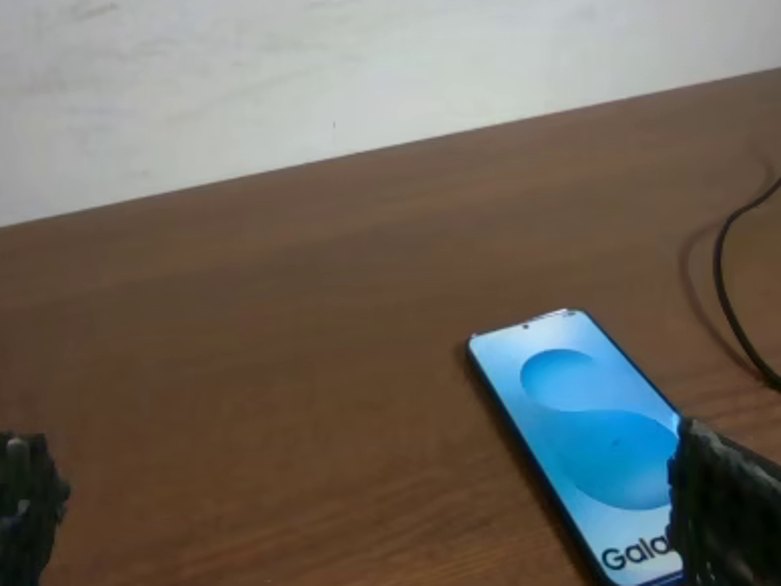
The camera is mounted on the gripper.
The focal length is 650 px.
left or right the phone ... right
